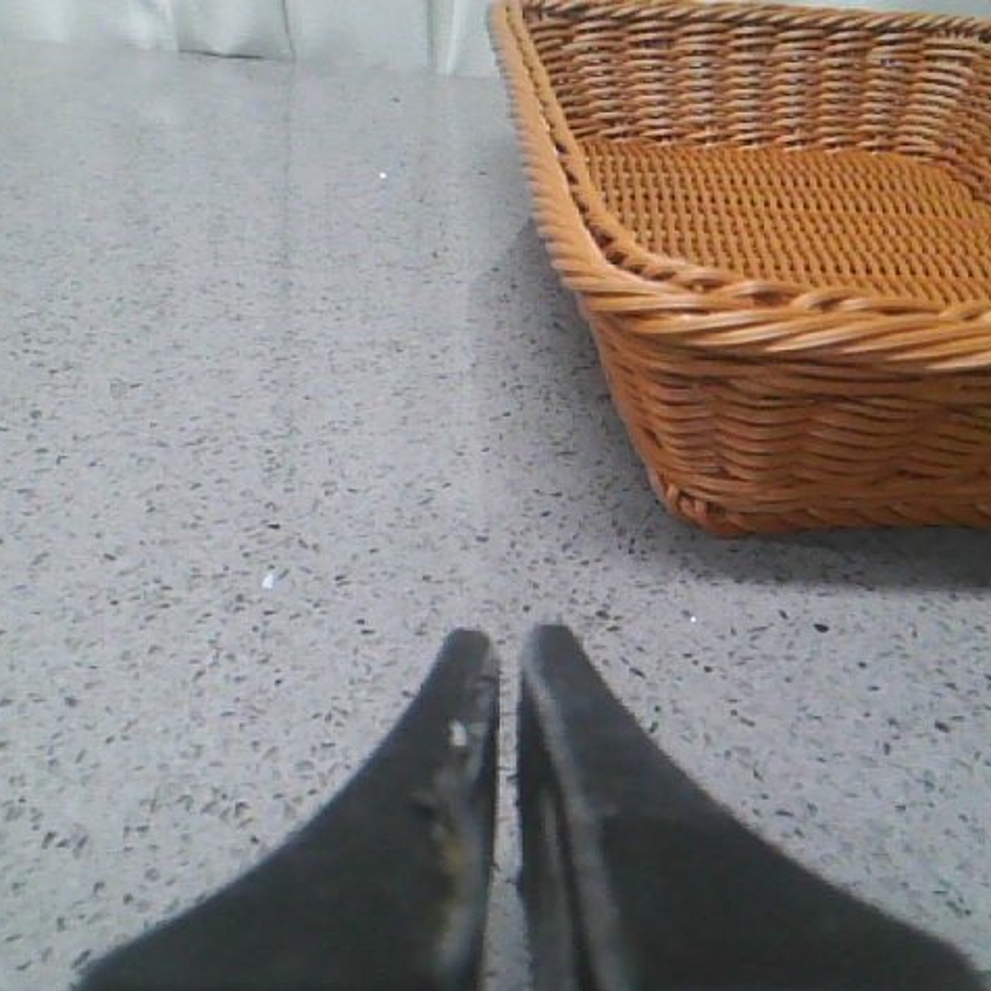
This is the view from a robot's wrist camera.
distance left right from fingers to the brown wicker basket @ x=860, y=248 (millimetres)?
Best guess: 131 mm right.

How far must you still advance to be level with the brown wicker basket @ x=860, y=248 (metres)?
Around 0.273 m forward.

